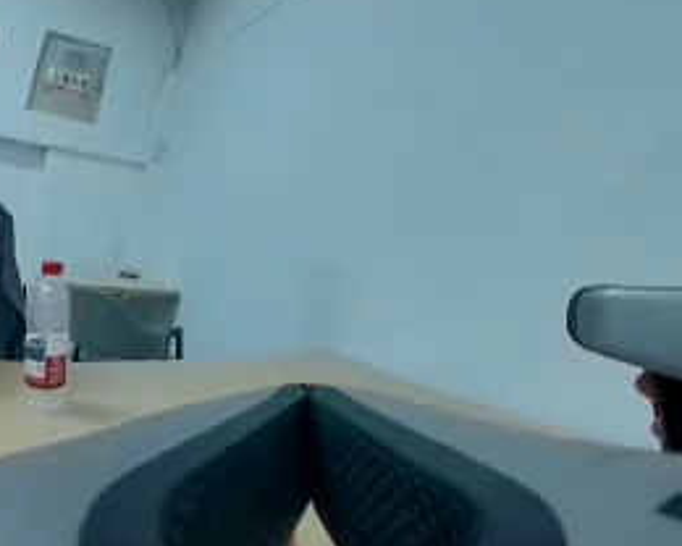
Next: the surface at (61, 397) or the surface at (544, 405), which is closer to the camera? the surface at (61, 397)
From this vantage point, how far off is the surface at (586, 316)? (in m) 0.137 m
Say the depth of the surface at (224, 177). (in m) 1.782 m
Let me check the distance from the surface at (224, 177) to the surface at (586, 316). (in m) 1.826 m
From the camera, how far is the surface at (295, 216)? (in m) 1.383 m
